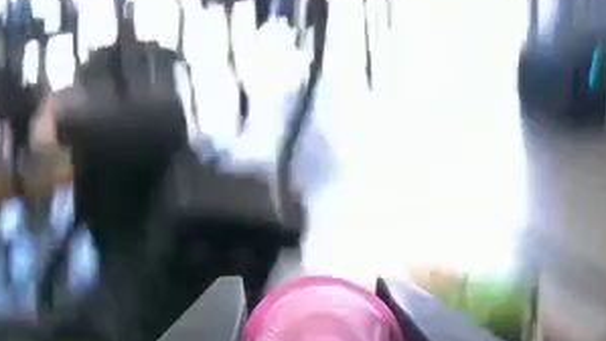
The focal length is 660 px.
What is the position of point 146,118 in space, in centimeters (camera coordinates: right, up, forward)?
(-6.7, 2.2, 27.9)

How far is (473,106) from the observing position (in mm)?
3788

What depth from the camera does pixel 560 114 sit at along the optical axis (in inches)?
145.91

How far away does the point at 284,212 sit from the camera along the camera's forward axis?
250 millimetres

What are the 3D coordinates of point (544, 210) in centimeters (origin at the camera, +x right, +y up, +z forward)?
(101.6, -17.1, 285.6)

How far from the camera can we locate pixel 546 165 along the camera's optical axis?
3.26m

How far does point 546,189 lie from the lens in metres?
3.04

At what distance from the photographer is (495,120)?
148.05 inches

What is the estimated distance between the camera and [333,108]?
366.0 centimetres

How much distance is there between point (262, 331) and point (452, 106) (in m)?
3.85

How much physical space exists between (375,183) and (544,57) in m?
1.28

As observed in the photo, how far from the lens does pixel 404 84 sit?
3.66 m

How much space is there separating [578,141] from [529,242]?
1116 millimetres

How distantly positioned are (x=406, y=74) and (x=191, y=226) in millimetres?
3508

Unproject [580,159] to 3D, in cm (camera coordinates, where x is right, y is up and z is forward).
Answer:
(134.2, 5.0, 329.6)

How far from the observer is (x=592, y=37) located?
3586 millimetres
